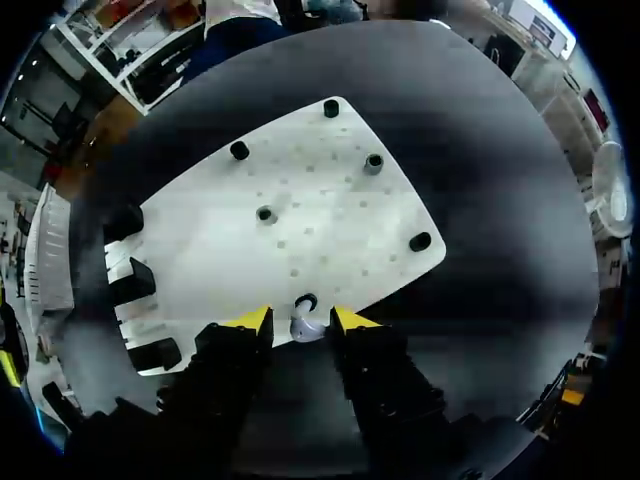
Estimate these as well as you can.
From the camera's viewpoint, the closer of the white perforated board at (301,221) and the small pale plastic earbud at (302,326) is the small pale plastic earbud.
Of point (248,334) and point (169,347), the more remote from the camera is point (169,347).
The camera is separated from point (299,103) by 16.8cm.
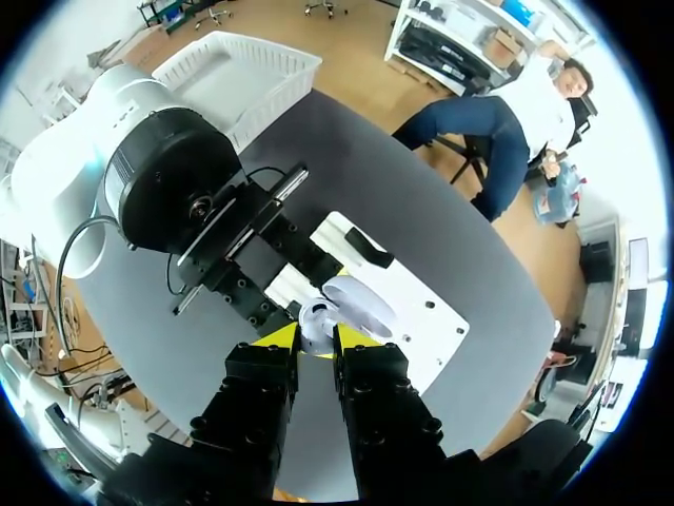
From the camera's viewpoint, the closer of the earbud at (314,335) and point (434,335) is the earbud at (314,335).
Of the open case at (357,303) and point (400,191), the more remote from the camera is point (400,191).
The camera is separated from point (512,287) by 32.3cm.
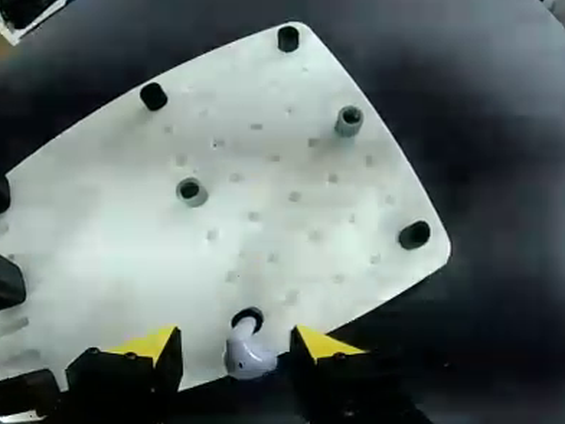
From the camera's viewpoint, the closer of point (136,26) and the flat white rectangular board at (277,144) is the flat white rectangular board at (277,144).
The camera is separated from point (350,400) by 6.7cm.
